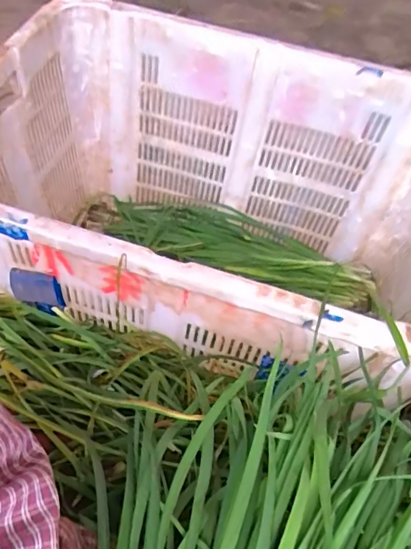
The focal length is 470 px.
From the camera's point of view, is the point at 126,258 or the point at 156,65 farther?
the point at 156,65

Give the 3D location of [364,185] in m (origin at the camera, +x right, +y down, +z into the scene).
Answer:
(0.263, -0.138, 0.877)

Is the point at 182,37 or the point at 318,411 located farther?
the point at 182,37

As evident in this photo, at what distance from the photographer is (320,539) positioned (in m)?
0.29

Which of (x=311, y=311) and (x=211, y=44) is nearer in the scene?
(x=311, y=311)

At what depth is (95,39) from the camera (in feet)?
2.69

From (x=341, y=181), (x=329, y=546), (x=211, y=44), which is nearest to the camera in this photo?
(x=329, y=546)

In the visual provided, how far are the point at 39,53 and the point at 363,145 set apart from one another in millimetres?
526

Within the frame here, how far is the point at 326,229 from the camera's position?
95.8 cm

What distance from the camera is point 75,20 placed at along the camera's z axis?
0.79 m

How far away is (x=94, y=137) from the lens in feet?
3.05

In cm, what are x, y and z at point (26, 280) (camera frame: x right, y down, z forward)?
(-22.1, 0.9, 57.4)

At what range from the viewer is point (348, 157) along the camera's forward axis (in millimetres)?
855

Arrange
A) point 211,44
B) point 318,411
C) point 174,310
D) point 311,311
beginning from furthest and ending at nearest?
point 211,44, point 174,310, point 311,311, point 318,411

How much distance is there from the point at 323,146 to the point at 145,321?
45.0 cm

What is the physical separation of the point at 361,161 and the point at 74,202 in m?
0.54

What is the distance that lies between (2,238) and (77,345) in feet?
0.52

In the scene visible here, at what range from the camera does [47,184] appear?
87.4cm

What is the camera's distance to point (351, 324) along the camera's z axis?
0.46 metres

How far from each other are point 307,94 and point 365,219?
0.798ft

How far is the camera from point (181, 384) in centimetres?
55.6

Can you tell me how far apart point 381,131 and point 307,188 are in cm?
14.8

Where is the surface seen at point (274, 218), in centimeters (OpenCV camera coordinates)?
(13.0, -9.8, 97.4)
